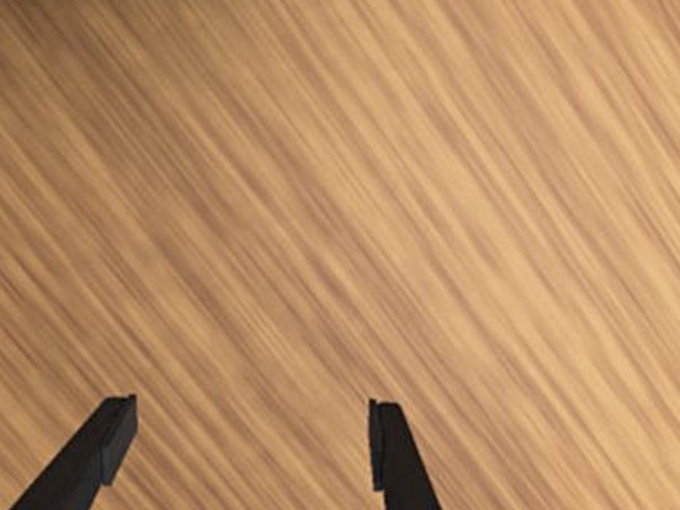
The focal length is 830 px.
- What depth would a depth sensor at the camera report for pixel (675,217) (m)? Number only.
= 0.272
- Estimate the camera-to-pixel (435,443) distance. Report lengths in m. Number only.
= 0.294
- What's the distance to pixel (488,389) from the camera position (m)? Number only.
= 0.288
